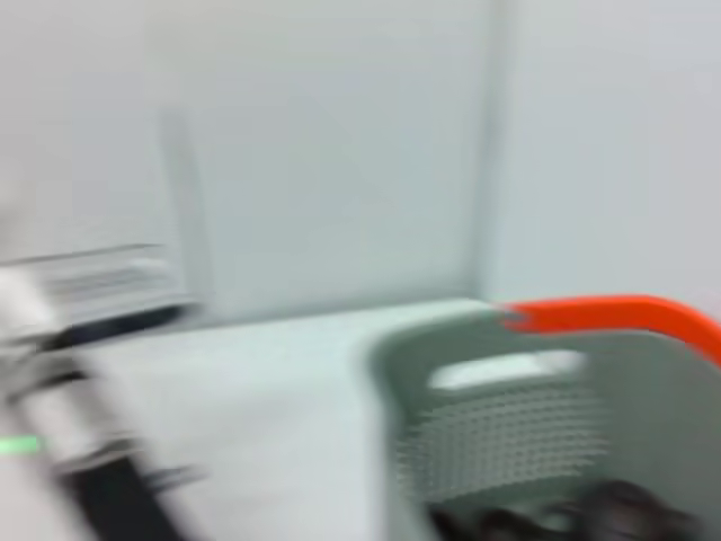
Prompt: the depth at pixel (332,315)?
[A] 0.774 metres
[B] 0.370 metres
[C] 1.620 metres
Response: A

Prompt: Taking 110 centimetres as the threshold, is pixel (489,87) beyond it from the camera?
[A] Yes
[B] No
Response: B

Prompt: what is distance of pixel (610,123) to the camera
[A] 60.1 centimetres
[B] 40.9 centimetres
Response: A

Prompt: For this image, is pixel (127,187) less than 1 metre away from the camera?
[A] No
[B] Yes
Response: B

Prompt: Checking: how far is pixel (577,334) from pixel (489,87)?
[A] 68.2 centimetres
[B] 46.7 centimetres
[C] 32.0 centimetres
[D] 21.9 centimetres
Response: C

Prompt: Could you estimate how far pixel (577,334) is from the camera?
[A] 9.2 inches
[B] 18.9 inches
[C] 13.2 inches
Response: B

